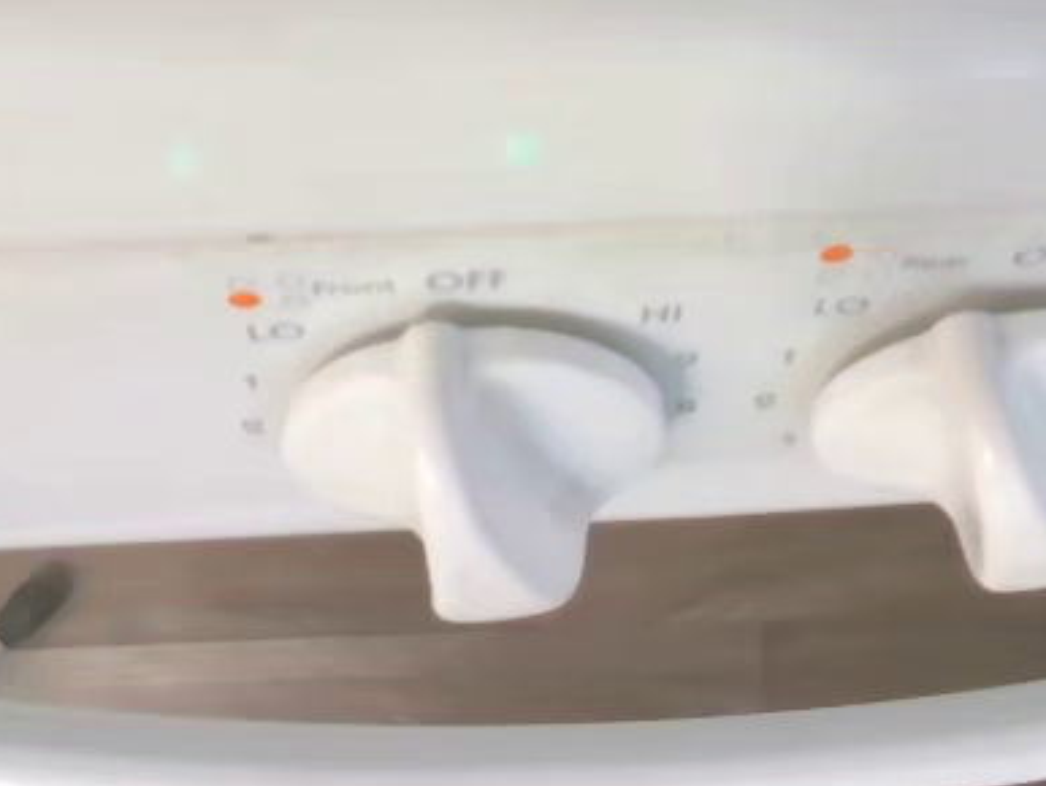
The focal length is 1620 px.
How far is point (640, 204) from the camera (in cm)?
18.0
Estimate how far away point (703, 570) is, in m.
1.100
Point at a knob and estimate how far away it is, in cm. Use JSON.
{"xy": [480, 437], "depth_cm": 19.4}
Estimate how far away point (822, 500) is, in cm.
25.3
